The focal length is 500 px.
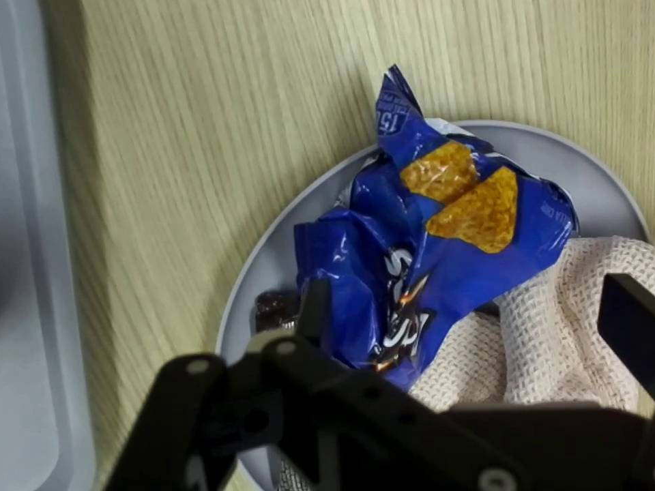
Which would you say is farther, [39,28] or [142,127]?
[142,127]

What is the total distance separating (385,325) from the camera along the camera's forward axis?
21.2 centimetres

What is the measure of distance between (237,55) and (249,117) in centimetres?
2.7

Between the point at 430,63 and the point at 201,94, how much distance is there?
0.355ft

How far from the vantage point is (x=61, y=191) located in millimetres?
213

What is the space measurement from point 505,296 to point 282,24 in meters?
0.169

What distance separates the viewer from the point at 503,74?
246 mm

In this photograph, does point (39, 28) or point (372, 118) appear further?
point (372, 118)

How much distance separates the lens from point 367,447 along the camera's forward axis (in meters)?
0.086

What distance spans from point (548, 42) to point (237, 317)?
21.0 cm

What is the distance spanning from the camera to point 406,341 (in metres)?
0.218

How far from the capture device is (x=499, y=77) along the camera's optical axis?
246mm

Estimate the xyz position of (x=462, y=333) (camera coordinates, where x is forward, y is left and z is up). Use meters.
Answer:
(0.268, -0.074, -0.048)

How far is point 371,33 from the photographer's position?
0.229 metres

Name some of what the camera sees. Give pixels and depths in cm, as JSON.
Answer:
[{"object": "pale cloth", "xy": [559, 341], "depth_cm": 24.1}, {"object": "blue chip bag", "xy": [443, 265], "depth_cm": 20.5}, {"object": "plate", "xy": [590, 194], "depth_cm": 26.5}]

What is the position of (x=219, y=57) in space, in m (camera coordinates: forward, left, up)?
(0.222, 0.047, 0.082)

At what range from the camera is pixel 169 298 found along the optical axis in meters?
0.254

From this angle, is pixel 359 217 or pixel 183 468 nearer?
pixel 183 468
